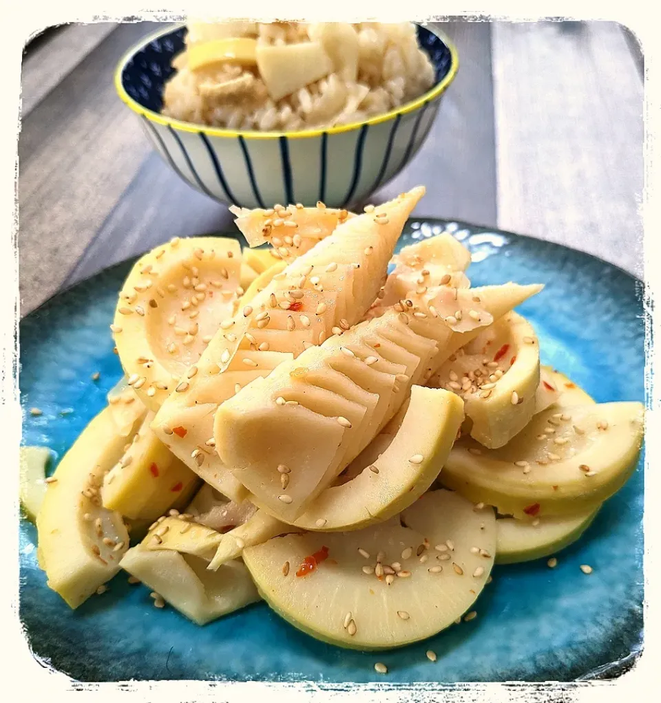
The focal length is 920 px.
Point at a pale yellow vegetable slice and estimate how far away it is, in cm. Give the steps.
Location: (310, 408)
Opposite edges: (233, 473), (538, 287)
Apparent span = sqrt((538 - 233)**2 + (473 - 287)**2) = 357 px
Physical span ~ 9.4 cm
Depth = focal length * physical span / apparent span = 920 * 9.4 / 357 = 24.2 cm
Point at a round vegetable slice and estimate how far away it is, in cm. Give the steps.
Location: (381, 574)
Opposite edges: (264, 598), (493, 551)
Apparent span = sqrt((493 - 264)**2 + (598 - 551)**2) = 234 px
Physical span ~ 6.5 cm
Depth = focal length * physical span / apparent span = 920 * 6.5 / 234 = 25.6 cm
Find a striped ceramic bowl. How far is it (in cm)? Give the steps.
Location: (281, 153)
Opposite edges: (143, 127), (418, 147)
Apparent span = sqrt((418 - 143)**2 + (147 - 127)**2) = 276 px
Physical span ~ 11.2 cm
Depth = focal length * physical span / apparent span = 920 * 11.2 / 276 = 37.3 cm
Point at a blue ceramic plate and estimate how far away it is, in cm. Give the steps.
Location: (270, 646)
Opposite edges: (21, 545), (641, 485)
Apparent span = sqrt((641 - 21)**2 + (545 - 485)**2) = 623 px
Physical span ~ 17.7 cm
Depth = focal length * physical span / apparent span = 920 * 17.7 / 623 = 26.1 cm
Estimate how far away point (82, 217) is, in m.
0.425
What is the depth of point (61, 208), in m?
0.423
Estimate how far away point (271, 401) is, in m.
0.237
